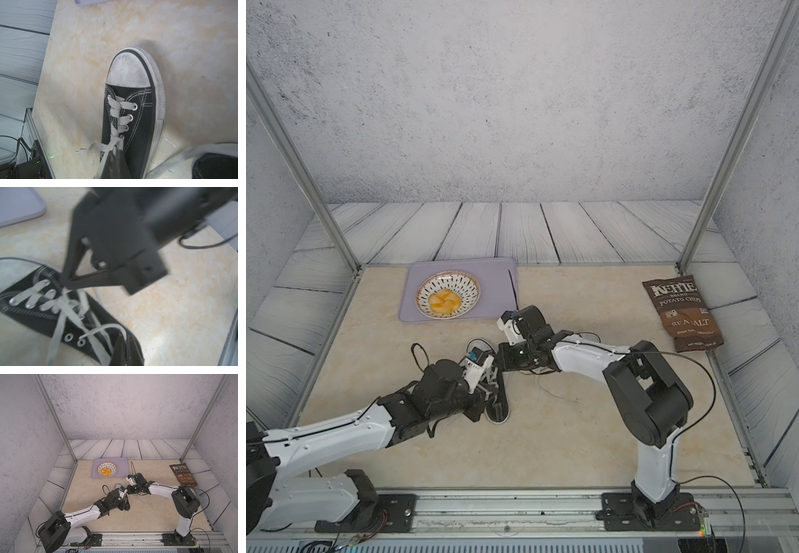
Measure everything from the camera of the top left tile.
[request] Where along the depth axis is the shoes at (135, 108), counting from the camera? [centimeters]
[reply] 12.3 centimeters
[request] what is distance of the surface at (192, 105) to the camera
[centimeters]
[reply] 11.8 centimeters
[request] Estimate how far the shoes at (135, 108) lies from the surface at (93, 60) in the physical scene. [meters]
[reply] 0.161 meters
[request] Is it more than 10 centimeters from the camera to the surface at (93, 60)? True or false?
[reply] true
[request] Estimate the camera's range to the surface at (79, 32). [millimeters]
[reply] 281 millimeters
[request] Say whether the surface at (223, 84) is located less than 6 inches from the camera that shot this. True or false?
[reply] true
